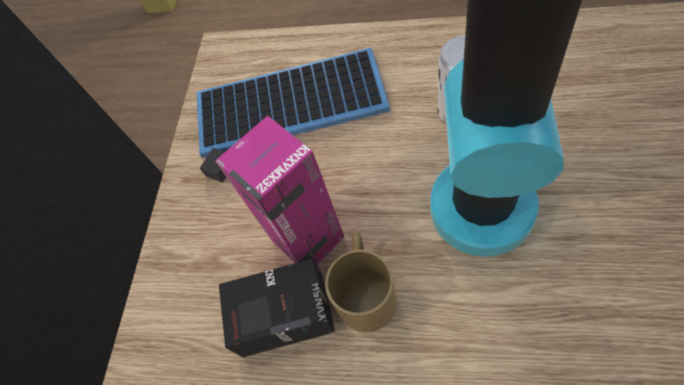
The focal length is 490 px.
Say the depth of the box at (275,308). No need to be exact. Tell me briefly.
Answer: Maybe 22 inches.
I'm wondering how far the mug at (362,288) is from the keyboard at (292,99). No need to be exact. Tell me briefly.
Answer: Looks like 13 inches.
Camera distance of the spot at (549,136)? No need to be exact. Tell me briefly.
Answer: 17 inches, roughly.
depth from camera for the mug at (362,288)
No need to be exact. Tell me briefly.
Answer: Roughly 24 inches.
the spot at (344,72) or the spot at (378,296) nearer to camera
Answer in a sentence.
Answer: It's the spot at (378,296).
